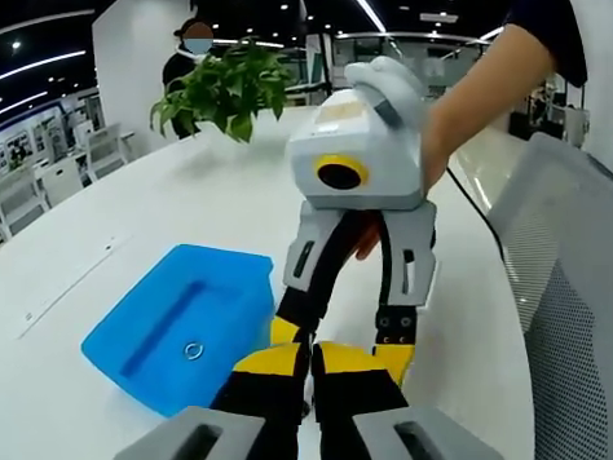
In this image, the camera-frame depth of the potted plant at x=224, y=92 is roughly 58.5 cm.
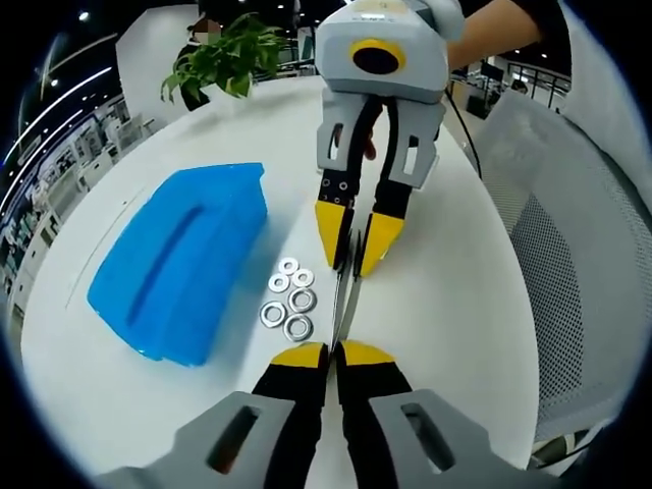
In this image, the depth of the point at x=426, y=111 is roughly 10.9 cm.
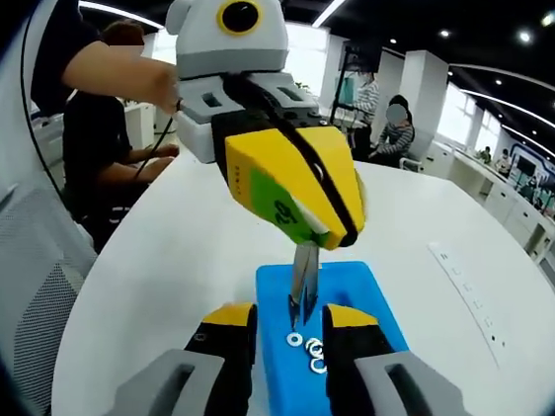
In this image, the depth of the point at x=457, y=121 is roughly 328.1 cm.
